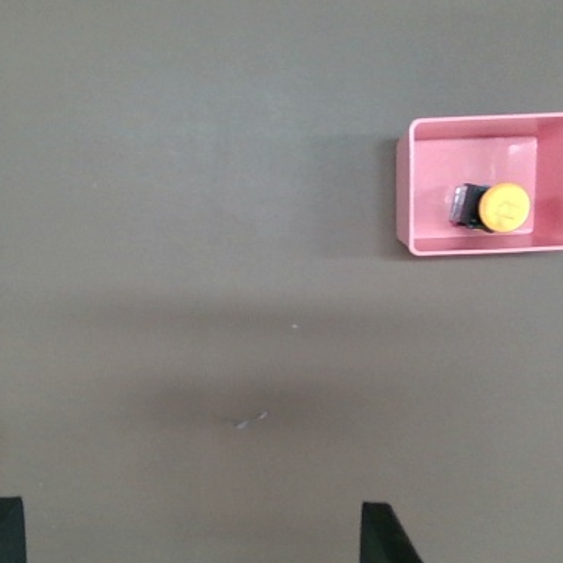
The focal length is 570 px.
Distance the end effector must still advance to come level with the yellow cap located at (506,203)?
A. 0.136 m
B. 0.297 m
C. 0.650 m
B. 0.297 m
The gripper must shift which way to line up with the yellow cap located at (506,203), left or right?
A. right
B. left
A. right
